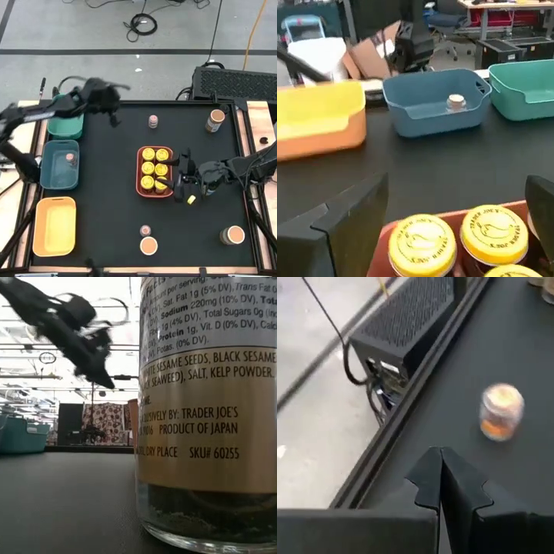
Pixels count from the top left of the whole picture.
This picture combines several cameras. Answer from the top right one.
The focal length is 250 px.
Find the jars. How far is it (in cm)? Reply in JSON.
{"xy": [494, 234], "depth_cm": 18.2}
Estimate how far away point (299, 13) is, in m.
2.154
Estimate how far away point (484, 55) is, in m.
2.295
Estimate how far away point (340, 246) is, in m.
0.063
